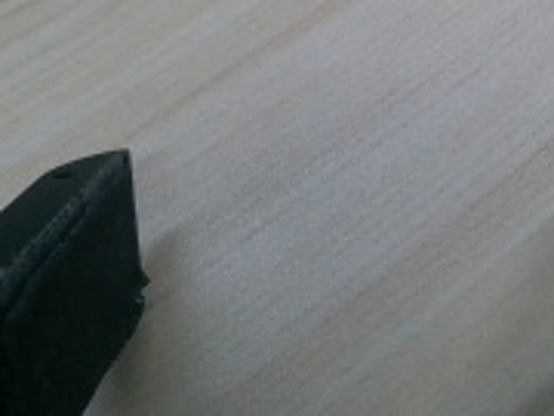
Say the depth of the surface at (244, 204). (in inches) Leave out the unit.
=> 4.6
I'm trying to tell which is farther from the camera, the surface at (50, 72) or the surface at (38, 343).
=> surface at (50, 72)
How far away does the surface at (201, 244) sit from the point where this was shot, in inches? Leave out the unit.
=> 4.5
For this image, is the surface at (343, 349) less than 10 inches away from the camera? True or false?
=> true
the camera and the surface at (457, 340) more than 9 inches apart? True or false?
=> false
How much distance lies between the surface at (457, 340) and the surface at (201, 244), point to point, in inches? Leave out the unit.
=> 1.8
